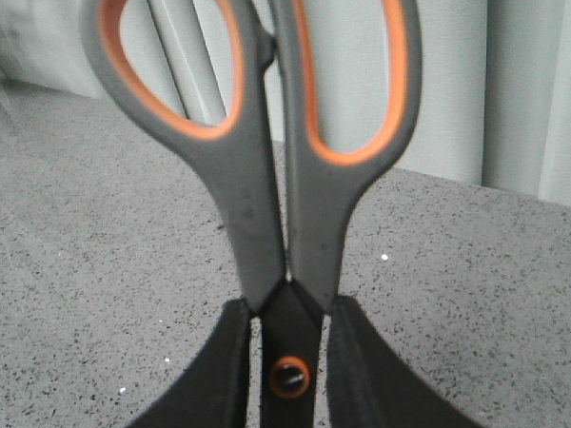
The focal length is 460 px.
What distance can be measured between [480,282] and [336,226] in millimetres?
202

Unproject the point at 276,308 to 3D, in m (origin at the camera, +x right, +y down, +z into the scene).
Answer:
(-0.002, 0.024, 0.116)

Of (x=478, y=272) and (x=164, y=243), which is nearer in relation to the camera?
(x=478, y=272)

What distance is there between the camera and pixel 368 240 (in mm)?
330

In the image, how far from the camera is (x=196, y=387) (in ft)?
0.253

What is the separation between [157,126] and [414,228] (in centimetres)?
25.7

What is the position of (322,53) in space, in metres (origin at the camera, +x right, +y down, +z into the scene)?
(0.033, -0.143, 0.414)

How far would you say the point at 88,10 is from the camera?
9.9 cm

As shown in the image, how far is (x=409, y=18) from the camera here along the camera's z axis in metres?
0.106

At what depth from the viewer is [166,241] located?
368mm

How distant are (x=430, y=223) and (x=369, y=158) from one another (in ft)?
0.771

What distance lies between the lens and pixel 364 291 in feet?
0.957

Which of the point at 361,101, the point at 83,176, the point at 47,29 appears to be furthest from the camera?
the point at 47,29

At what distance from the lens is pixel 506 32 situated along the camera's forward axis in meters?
0.313

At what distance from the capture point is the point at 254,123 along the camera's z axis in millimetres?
105

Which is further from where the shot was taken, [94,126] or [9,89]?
[9,89]

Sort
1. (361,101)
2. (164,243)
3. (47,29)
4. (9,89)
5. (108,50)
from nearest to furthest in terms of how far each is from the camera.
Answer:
1. (108,50)
2. (164,243)
3. (361,101)
4. (47,29)
5. (9,89)

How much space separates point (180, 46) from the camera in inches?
18.77

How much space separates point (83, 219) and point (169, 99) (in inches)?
7.97

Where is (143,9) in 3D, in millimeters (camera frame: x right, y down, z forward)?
(-148, -213, 488)

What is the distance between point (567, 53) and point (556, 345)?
0.550 feet

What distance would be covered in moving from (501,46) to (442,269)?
160 millimetres

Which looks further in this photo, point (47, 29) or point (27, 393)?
point (47, 29)
